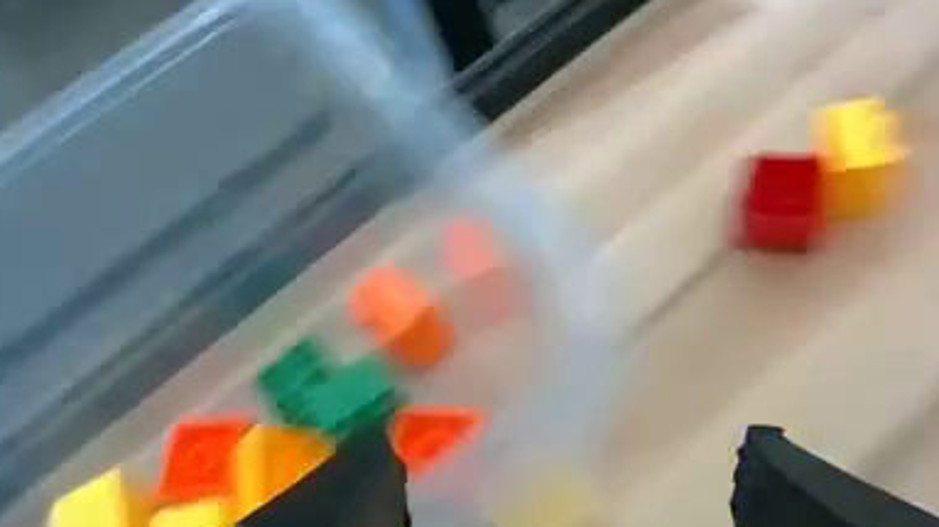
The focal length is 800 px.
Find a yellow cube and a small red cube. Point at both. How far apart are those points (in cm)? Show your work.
Yellow cube: pixel (861, 148), depth: about 29.1 cm
Small red cube: pixel (783, 202), depth: about 30.0 cm
Difference across the image: about 3.2 cm
Depth difference = 30.0 - 29.1 = 0.9 cm
Distance = sqrt(difference across the image^2 + depth difference^2) = sqrt(3.2^2 + 0.9^2) = 3.3 cm
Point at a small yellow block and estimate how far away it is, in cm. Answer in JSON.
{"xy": [96, 513], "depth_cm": 30.3}
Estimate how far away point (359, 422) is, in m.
0.299
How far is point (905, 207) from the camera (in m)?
0.311
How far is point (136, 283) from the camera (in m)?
0.308
